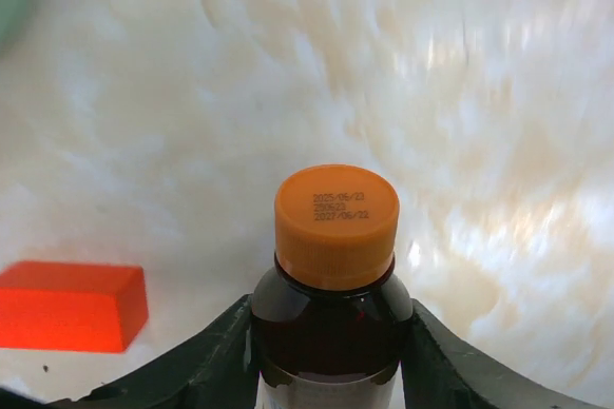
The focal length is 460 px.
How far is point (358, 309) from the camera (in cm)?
10.7
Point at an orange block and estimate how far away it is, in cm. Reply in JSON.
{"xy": [56, 306], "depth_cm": 16.1}
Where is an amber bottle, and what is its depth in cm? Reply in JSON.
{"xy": [329, 300], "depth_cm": 10.5}
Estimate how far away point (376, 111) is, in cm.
16.2
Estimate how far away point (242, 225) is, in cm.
17.6
